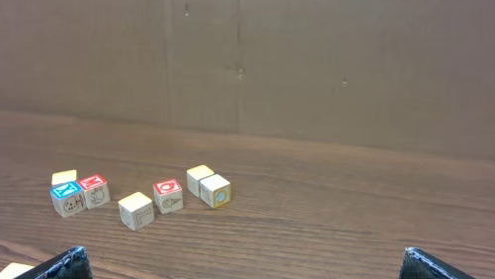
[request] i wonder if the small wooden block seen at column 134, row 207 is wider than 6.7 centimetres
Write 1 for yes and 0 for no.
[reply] 0
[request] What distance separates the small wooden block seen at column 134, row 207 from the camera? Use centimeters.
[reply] 37.8 centimetres
